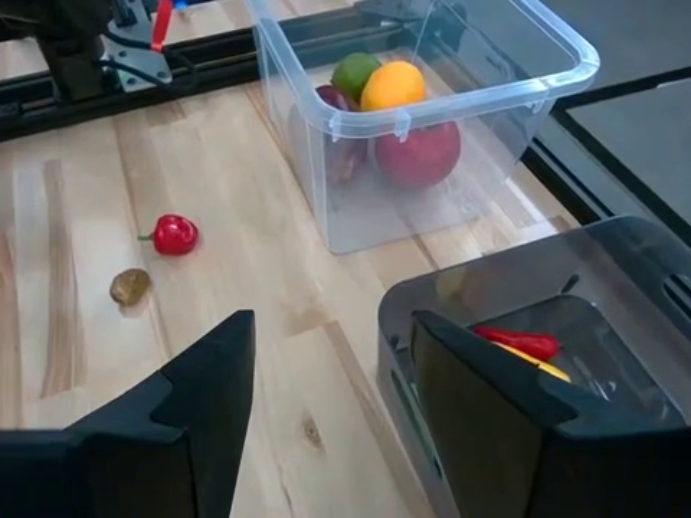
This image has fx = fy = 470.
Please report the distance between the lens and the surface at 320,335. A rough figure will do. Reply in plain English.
From the viewpoint of this photo, the surface at 320,335 is 34 cm away.
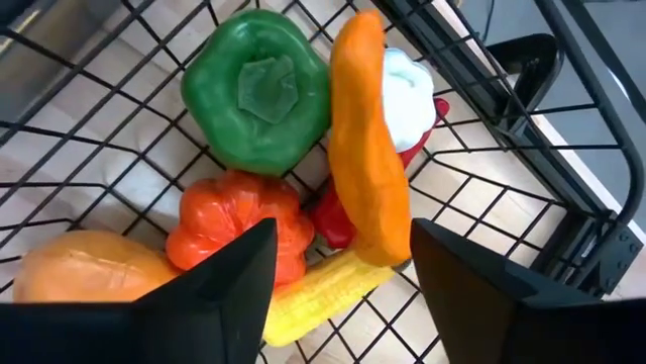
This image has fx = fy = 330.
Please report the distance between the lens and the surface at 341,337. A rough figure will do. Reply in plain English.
From the viewpoint of this photo, the surface at 341,337 is 25 cm away.
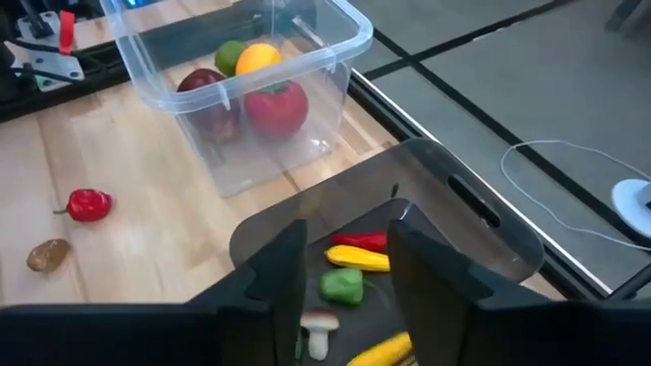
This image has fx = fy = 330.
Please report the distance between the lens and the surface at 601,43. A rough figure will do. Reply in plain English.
From the viewpoint of this photo, the surface at 601,43 is 211 cm away.
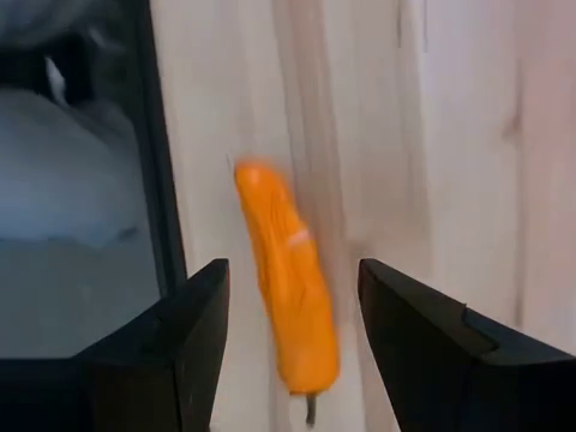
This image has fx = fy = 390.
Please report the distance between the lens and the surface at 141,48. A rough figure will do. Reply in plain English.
From the viewpoint of this photo, the surface at 141,48 is 22 cm away.
